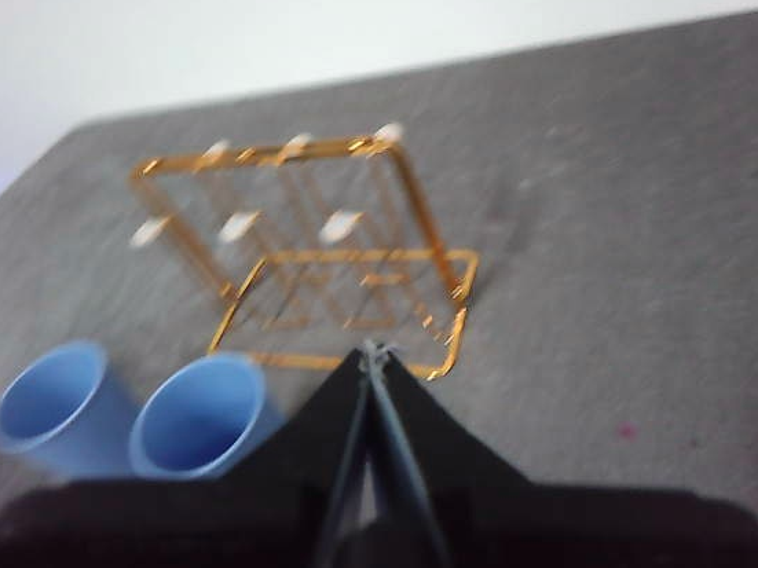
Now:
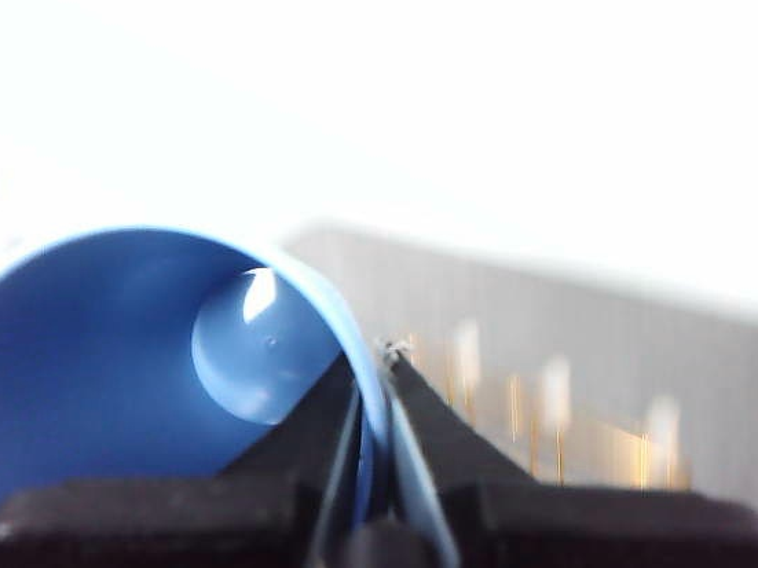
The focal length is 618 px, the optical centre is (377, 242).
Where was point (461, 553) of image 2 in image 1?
on the gripper
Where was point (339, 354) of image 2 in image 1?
moved
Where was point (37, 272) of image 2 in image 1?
moved
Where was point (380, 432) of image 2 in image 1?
moved
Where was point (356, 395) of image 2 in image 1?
on the gripper
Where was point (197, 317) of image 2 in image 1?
out of view
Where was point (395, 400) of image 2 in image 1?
on the gripper
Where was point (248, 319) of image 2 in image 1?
out of view
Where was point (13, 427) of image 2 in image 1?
out of view
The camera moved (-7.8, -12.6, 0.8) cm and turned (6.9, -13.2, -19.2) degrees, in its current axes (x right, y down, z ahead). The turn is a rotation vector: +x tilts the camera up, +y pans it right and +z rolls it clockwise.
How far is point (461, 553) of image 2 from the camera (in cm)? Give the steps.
Same point in image 1: it moves with the camera, so can't triangulate
Depth by eye ≈ 6.5 cm
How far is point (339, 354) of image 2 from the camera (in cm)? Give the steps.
Same point in image 1: it moved, so can't triangulate
Depth by eye ≈ 19.5 cm
